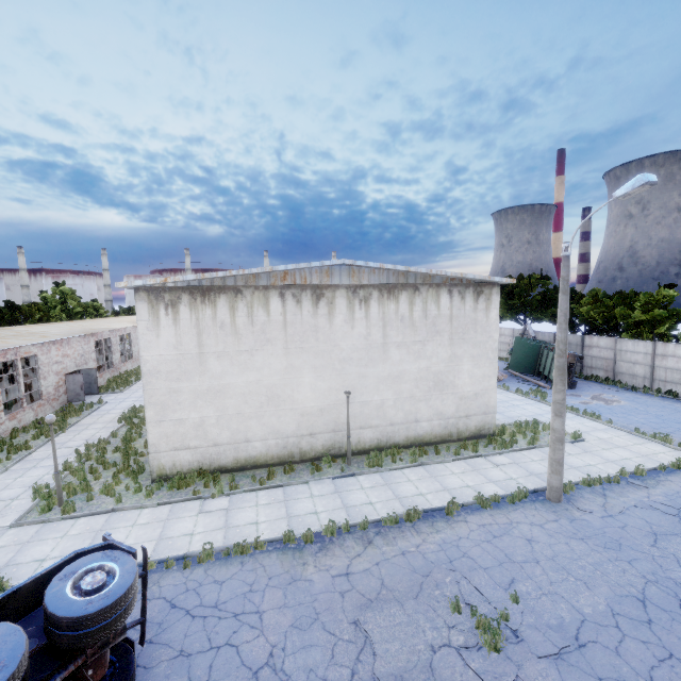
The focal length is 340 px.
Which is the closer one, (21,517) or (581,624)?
(581,624)

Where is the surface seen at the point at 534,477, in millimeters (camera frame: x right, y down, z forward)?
(7855, 5531, 13773)

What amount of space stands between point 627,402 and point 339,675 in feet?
83.6

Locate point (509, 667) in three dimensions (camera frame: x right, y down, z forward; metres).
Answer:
(3.31, 6.42, 6.68)

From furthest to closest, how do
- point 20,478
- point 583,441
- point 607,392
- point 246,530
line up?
1. point 607,392
2. point 583,441
3. point 20,478
4. point 246,530

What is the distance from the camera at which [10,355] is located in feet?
66.1

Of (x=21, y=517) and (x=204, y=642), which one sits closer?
(x=204, y=642)

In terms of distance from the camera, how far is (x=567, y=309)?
11.3m

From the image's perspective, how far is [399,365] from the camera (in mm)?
16125

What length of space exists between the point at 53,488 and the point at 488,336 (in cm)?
2028

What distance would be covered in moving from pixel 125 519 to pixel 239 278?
9.57 metres

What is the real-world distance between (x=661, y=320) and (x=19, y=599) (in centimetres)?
3674

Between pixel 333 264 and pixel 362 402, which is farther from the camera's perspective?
pixel 362 402

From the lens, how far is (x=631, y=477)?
44.5ft

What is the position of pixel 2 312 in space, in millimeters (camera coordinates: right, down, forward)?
(-44493, -3714, 44844)

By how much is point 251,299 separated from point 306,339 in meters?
2.89

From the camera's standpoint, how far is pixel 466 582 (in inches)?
342

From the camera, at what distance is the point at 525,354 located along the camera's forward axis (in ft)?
104

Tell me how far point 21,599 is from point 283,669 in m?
4.83

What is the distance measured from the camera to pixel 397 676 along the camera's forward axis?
259 inches

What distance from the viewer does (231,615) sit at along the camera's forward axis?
7969 millimetres

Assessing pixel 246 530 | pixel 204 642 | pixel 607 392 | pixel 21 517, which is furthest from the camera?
pixel 607 392

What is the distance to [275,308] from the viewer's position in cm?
1446
